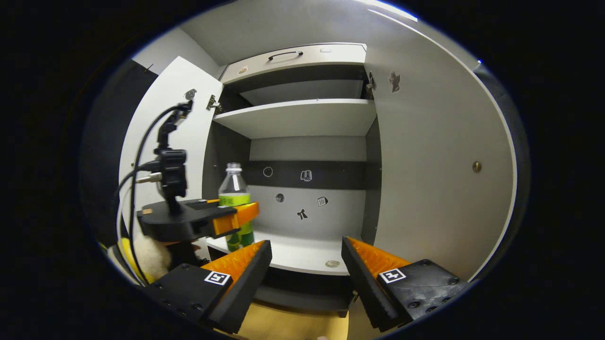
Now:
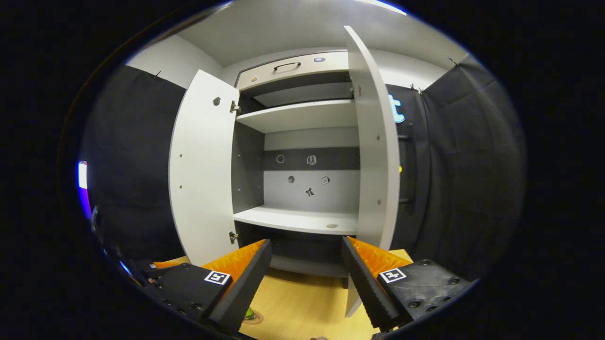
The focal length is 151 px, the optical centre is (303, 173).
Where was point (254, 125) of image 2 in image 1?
[238, 128]
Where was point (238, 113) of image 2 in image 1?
[217, 111]
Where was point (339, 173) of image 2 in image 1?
[339, 193]
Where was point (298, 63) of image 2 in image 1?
[300, 52]
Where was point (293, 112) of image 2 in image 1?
[288, 111]
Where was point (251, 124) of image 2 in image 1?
[233, 126]
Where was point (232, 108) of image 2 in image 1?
[210, 105]
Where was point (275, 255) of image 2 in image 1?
[265, 285]
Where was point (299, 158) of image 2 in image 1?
[292, 172]
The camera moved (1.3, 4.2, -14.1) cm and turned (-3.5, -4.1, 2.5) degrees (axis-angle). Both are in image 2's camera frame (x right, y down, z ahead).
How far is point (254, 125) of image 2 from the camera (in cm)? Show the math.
Match in image 1: (238, 128)
Lens distortion: too large to triangulate
Depth by eye ≈ 62.5 cm
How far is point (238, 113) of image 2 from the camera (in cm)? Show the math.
Match in image 1: (217, 111)
Lens distortion: too large to triangulate
Depth by eye ≈ 54.9 cm
